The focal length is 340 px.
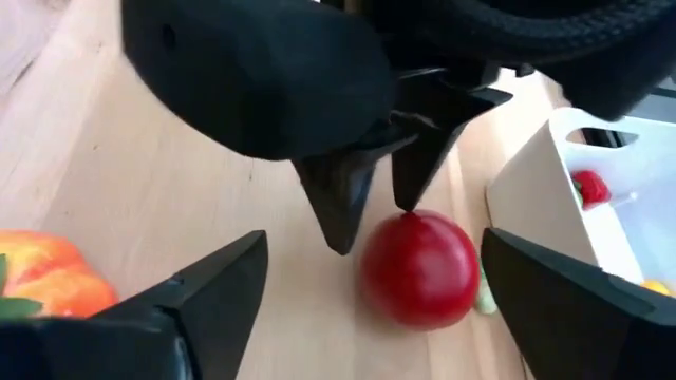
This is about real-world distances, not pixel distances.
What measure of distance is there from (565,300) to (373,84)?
0.062m

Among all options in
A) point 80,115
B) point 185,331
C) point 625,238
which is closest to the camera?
point 185,331

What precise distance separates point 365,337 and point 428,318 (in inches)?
1.92

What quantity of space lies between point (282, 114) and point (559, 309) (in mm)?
71

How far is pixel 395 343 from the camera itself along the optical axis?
0.701 feet

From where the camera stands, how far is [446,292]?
17.8 centimetres

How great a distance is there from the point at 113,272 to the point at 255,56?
18.9 centimetres

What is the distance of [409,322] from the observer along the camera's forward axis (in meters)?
0.185

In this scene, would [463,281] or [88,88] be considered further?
[88,88]

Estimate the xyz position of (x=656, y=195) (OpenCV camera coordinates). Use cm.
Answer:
(25.2, 0.3, 27.1)

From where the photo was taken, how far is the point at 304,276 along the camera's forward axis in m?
0.220

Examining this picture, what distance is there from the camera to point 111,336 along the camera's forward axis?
4.7 cm

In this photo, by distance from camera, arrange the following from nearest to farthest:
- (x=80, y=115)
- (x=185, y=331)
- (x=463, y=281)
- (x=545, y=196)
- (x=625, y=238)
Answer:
(x=185, y=331), (x=463, y=281), (x=545, y=196), (x=80, y=115), (x=625, y=238)

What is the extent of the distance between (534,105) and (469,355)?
260 millimetres

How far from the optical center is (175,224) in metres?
0.217

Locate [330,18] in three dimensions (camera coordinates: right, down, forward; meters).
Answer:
(-0.002, -0.037, 0.074)

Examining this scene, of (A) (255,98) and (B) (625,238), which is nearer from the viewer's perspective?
(A) (255,98)

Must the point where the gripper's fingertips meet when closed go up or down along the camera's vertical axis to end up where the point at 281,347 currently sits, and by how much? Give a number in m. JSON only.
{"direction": "down", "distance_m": 0.071}

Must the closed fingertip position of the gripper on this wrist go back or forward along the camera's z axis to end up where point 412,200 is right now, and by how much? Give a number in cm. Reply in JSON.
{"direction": "forward", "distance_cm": 8.9}

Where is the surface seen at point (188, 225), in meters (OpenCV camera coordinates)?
(-0.094, 0.021, 0.219)

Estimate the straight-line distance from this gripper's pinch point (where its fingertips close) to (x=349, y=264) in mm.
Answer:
124

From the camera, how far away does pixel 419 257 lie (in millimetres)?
183

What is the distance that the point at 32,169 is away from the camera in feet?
0.701

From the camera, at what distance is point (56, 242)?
155 millimetres

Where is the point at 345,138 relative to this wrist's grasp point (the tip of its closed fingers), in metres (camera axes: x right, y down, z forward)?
(-0.009, -0.031, -0.027)

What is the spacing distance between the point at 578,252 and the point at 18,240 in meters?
0.269

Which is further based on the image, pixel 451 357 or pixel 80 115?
pixel 80 115
